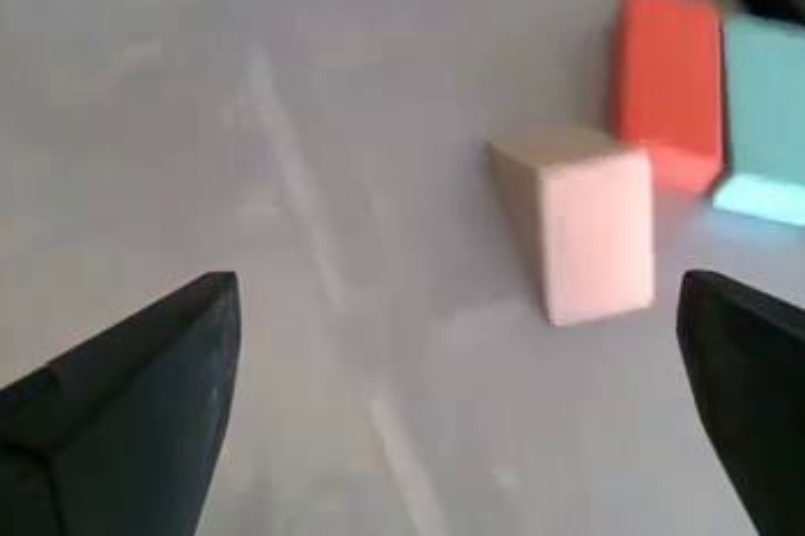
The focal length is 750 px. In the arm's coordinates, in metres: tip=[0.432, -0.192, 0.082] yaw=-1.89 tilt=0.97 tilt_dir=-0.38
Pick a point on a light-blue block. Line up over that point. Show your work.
Light-blue block: at (778, 187)
Where the gripper would land: (395, 456)
Gap right in the image ≈ 0.103 m
Gap up in the image ≈ 0.069 m
Image right, in the arm's axes = (cos(yaw), sin(yaw)) = (cos(-1.89), sin(-1.89)) = (-0.314, -0.949)
Image up, in the arm's axes = (-sin(yaw), cos(yaw)) = (0.949, -0.314)
Move = gap right · image right + gap up · image up = 0.103 · (-0.314, -0.949) + 0.069 · (0.949, -0.314) = (0.033, -0.119) m
New position = tip + move = (0.432, -0.192) + (0.033, -0.119) = (0.465, -0.311) m
Length of the move = √(0.033² + (-0.119)²) = 0.123 m
Lined up already (within 0.02 m)? 0.123 ≥ 0.02, so no
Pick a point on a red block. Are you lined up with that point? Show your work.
Red block: at (670, 60)
Where the gripper would land: (395, 456)
Gap right in the image ≈ 0.080 m
Gap up in the image ≈ 0.110 m
Image right, in the arm's axes = (cos(yaw), sin(yaw)) = (cos(-1.89), sin(-1.89)) = (-0.314, -0.949)
Image up, in the arm's axes = (-sin(yaw), cos(yaw)) = (0.949, -0.314)
Move = gap right · image right + gap up · image up = 0.080 · (-0.314, -0.949) + 0.110 · (0.949, -0.314) = (0.079, -0.110) m
New position = tip + move = (0.432, -0.192) + (0.079, -0.110) = (0.511, -0.302) m
Length of the move = √(0.079² + (-0.110)²) = 0.135 m
Lined up (within 0.02 m)? 0.135 ≥ 0.02, so no
